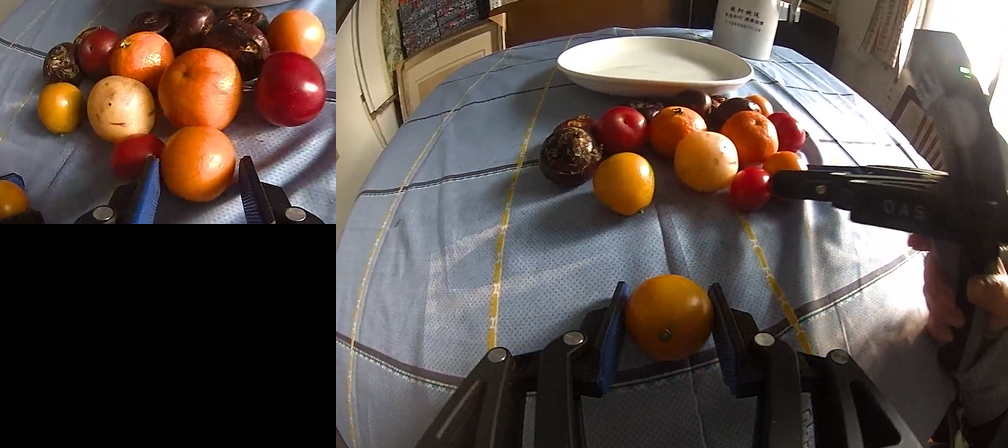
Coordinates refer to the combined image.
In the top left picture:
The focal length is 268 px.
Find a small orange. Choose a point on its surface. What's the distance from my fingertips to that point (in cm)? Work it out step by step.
Where the fingertips would meet: at (203, 169), depth: about 12.9 cm
Small orange: at (197, 162), depth: about 11.4 cm
Ahead = object depth - fingertip depth = 11.4 - 12.9 = -1.5 cm
Right of the fingertips: about -0.2 cm
Down from the fingertips: about -0.7 cm
Total distance = sqrt(ahead^2 + right^2 + down^2) = sqrt((-1.5)^2 + (-0.2)^2 + (-0.7)^2) = 1.7 cm
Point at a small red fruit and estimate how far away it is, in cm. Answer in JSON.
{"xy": [136, 154], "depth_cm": 13.1}
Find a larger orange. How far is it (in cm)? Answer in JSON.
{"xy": [201, 86], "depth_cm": 13.4}
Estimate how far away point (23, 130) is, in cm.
20.1
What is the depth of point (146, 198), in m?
0.093
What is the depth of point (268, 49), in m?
0.152
